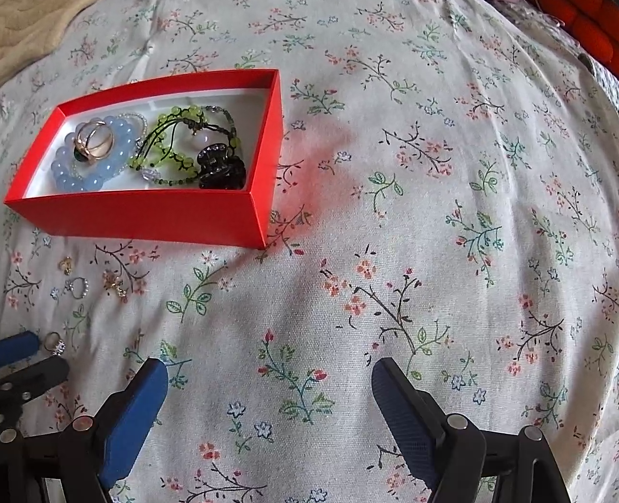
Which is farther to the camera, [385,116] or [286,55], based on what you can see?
[286,55]

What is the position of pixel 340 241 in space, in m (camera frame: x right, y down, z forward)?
(0.019, -0.006, 0.186)

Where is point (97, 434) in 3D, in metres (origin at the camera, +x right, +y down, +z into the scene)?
(-0.057, 0.049, 0.053)

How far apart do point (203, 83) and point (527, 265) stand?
0.905 feet

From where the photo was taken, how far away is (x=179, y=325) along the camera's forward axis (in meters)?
0.173

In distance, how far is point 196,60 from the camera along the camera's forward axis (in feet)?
0.836

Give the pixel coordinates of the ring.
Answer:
(55,343)

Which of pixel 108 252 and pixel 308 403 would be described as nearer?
pixel 308 403

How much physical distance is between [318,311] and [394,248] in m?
0.064

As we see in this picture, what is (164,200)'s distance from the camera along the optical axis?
0.137 m

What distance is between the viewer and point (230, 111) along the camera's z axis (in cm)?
17.7

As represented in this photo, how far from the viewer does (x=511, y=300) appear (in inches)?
7.08

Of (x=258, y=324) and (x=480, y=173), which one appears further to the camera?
(x=480, y=173)

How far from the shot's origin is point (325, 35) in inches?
10.55

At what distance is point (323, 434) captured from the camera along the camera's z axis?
0.485 ft

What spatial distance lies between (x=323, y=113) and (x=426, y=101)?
0.342ft

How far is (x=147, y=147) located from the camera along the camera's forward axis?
170mm

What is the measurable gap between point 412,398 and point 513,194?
0.723 ft
